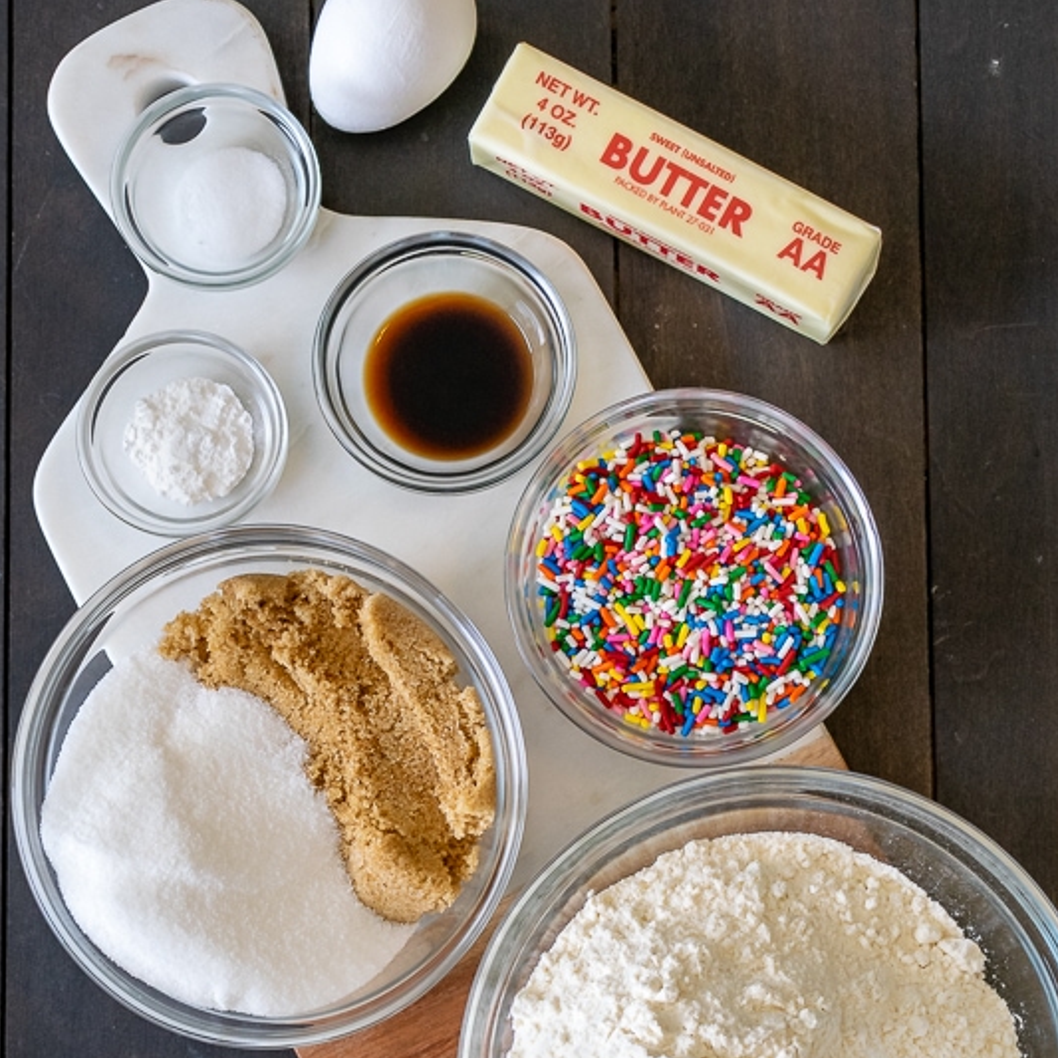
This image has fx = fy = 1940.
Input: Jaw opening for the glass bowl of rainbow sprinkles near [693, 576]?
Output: 4 inches
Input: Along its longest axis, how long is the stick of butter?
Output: 5 inches
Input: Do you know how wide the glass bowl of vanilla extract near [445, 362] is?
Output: 3 inches
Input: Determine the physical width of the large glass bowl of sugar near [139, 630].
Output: 6 inches
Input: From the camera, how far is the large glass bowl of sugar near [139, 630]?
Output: 22 inches
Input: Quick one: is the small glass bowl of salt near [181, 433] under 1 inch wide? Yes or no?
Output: No
